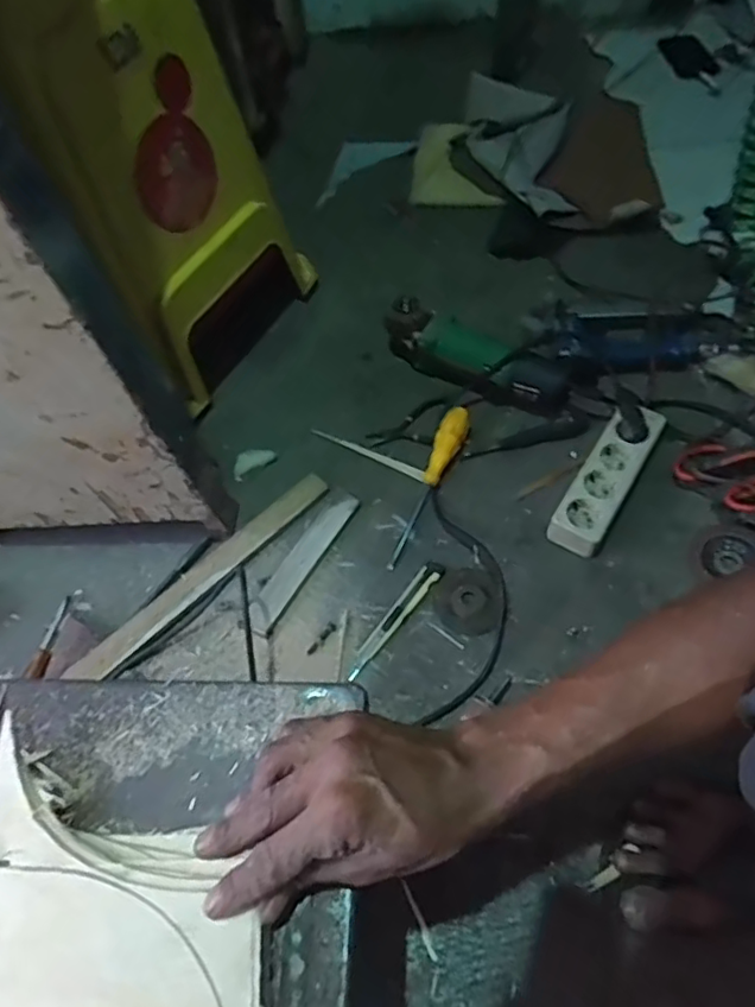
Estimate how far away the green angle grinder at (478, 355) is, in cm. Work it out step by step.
Edges: (384, 319), (568, 401)
Physical span ≈ 26.2 cm
Span in the image = √((568 − 384)² + (401 − 319)²) = 201 px
Focal length ≈ 670 px
Distance = focal length × physical span ÷ span in the image = 670 × 26.2 ÷ 201 = 87.3 cm
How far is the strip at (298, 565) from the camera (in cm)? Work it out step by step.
Edges: (347, 494), (252, 631)
Physical span ≈ 18.8 cm
Span in the image = √((347 − 252)² + (631 − 494)²) = 167 px
Distance = focal length × physical span ÷ span in the image = 670 × 18.8 ÷ 167 = 75.4 cm
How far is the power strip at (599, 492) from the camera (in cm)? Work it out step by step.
Edges: (645, 408), (566, 550)
Physical span ≈ 18.5 cm
Span in the image = √((645 − 566)² + (550 − 408)²) = 162 px
Distance = focal length × physical span ÷ span in the image = 670 × 18.5 ÷ 162 = 76.5 cm
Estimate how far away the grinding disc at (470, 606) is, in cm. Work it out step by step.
Edges: (467, 567), (467, 636)
Physical span ≈ 7.4 cm
Span in the image = 636 − 567 = 69 px
Distance = focal length × physical span ÷ span in the image = 670 × 7.4 ÷ 69 = 71.9 cm
